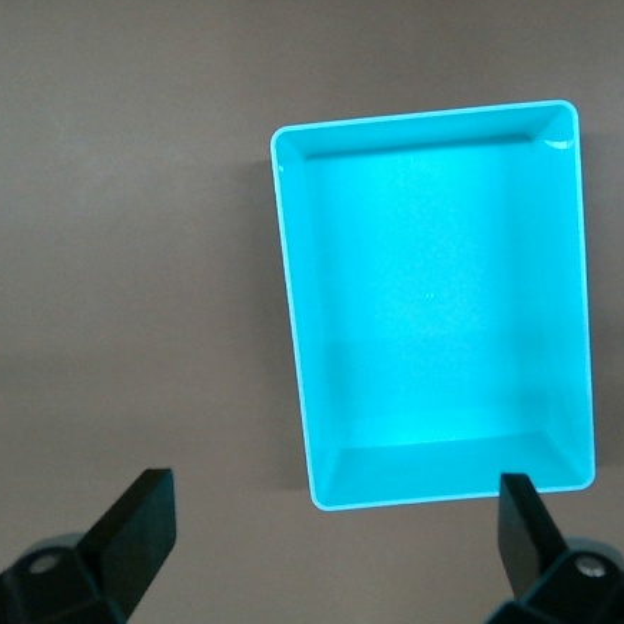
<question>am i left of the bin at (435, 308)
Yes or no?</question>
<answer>yes</answer>
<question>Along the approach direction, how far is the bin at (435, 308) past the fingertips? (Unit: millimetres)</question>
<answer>about 334 millimetres</answer>
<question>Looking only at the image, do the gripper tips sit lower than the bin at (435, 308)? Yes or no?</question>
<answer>yes</answer>
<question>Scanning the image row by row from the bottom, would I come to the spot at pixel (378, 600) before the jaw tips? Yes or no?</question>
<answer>yes</answer>
